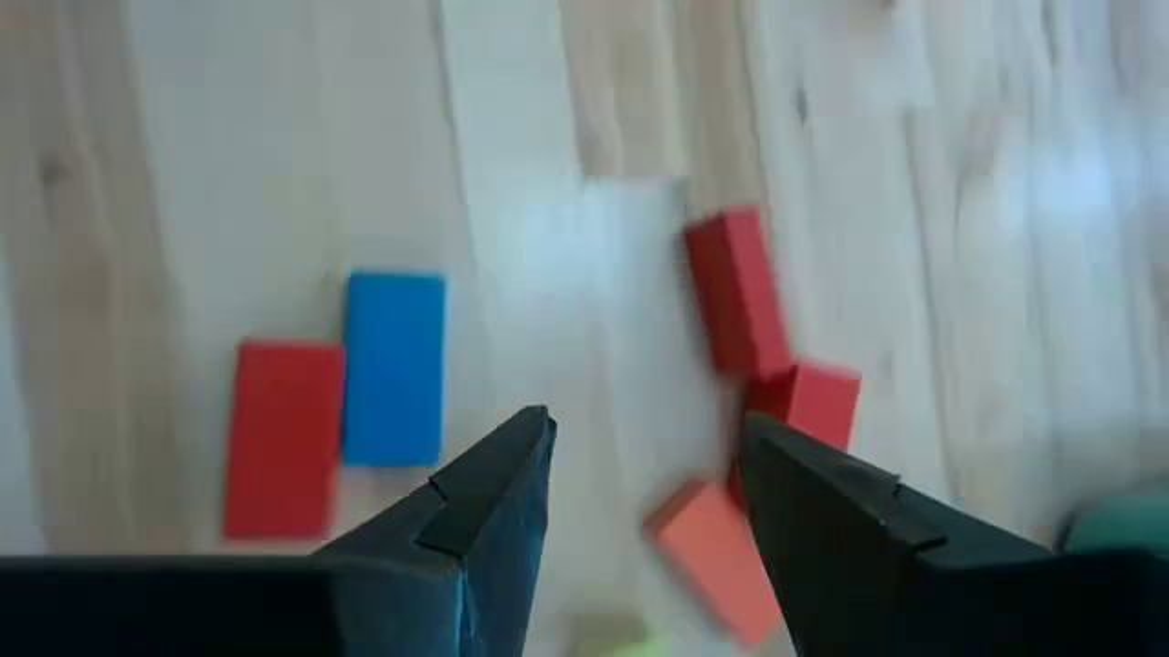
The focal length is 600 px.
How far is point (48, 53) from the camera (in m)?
0.173
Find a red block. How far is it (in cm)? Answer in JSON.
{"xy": [289, 373], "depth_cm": 17.7}
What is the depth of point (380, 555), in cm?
5.8
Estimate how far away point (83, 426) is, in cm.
17.2
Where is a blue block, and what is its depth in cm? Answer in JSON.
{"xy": [395, 322], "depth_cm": 18.7}
